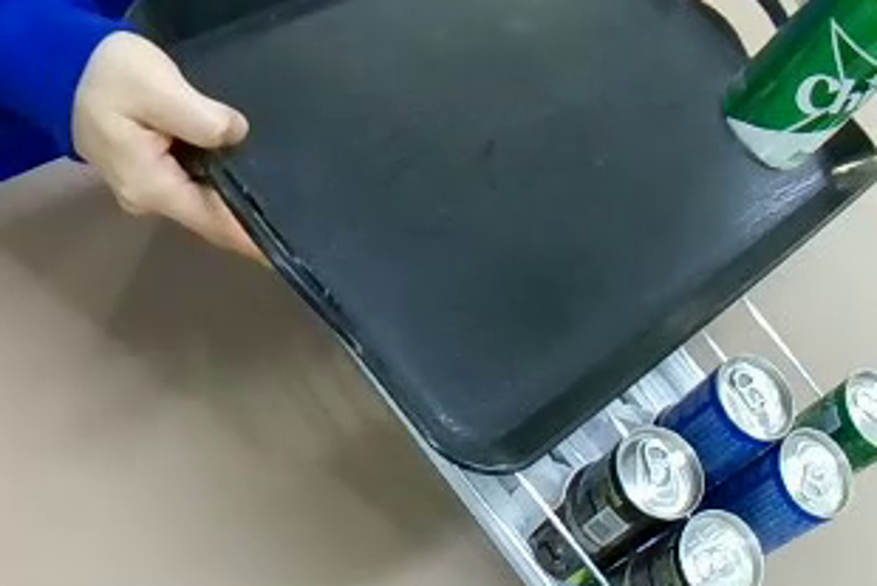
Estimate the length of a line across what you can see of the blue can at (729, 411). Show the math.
Real span: about 5.1 cm
Endpoints: (703, 379), (762, 452)
Span in the image = sqrt((762 - 703)^2 + (452 - 379)^2) = 94 px
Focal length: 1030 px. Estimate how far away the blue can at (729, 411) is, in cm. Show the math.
Distance = focal length * real span / span in the image = 1030 * 5.1 / 94 = 55.9 cm
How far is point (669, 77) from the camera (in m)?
0.573
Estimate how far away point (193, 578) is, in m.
0.554
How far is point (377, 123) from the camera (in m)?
0.500
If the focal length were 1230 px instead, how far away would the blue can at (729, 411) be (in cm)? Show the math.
Distance = focal length * real span / span in the image = 1230 * 5.1 / 94 = 66.7 cm
